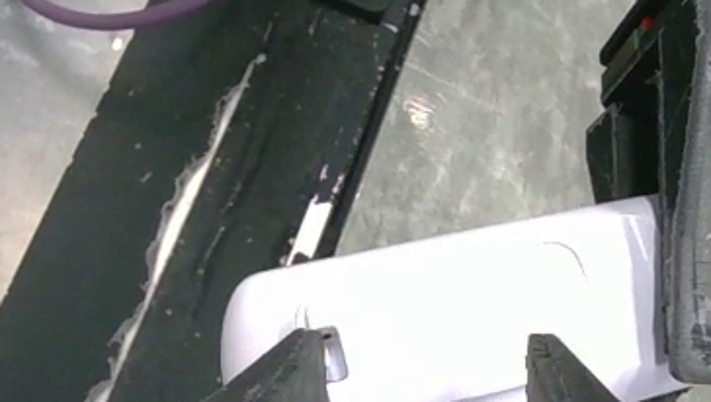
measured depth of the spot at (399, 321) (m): 0.171
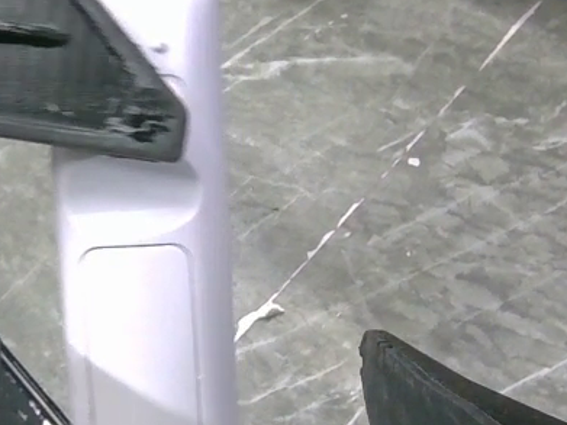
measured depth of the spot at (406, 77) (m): 0.427
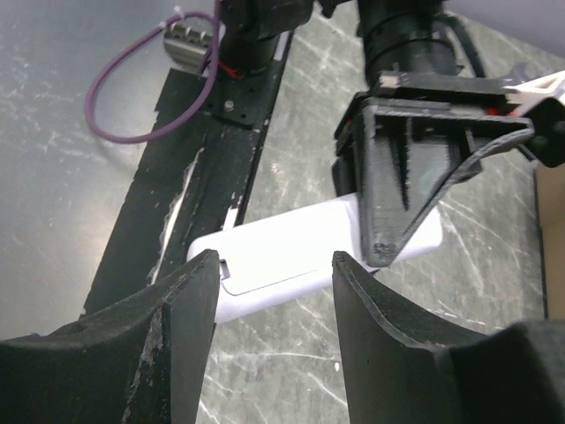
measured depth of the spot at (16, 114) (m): 0.402
